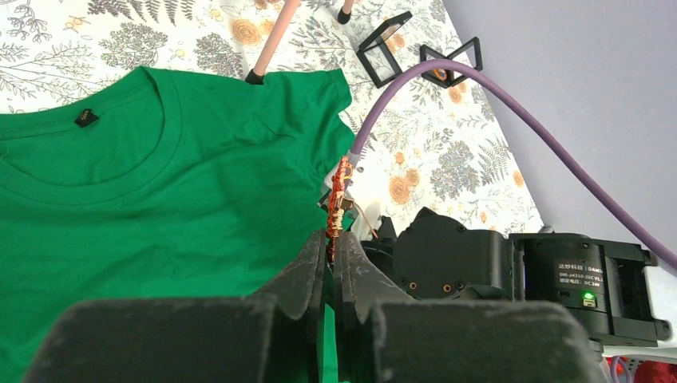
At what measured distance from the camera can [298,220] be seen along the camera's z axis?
1.401 ft

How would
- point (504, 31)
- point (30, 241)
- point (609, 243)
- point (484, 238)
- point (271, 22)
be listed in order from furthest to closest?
1. point (504, 31)
2. point (271, 22)
3. point (30, 241)
4. point (609, 243)
5. point (484, 238)

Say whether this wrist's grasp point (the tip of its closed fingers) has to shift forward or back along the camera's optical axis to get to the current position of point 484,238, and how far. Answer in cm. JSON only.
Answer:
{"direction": "forward", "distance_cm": 5.7}

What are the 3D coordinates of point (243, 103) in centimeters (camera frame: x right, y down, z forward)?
(-11.7, -11.1, 41.4)

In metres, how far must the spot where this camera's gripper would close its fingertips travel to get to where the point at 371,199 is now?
0.152

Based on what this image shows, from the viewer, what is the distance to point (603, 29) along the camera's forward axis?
1.939 ft

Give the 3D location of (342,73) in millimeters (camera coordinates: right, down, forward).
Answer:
(3, -182, 513)

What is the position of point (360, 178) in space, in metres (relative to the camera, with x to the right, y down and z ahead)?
(0.017, -0.014, 0.290)

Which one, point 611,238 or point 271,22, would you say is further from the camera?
point 611,238

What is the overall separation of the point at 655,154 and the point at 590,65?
196 millimetres

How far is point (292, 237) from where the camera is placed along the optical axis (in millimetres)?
418

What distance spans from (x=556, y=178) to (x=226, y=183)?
69.5 cm

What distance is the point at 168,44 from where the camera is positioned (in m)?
0.390

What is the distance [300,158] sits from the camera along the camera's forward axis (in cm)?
44.0

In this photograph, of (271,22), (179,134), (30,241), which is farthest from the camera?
(271,22)

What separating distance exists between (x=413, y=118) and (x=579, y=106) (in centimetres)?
34.3

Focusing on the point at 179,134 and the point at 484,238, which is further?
the point at 179,134

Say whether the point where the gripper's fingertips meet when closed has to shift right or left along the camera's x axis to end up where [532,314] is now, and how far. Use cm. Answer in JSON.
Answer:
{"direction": "right", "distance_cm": 2.0}

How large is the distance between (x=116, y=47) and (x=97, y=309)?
0.424 metres

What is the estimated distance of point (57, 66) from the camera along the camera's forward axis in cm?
32.6

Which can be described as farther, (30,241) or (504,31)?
(504,31)

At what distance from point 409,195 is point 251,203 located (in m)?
0.263

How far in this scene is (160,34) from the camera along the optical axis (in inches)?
15.28

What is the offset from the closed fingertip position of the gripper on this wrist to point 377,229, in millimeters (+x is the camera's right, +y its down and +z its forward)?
(37, 13, 171)

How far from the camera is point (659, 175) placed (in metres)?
0.616

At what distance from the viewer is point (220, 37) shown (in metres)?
0.429

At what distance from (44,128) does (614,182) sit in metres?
0.883
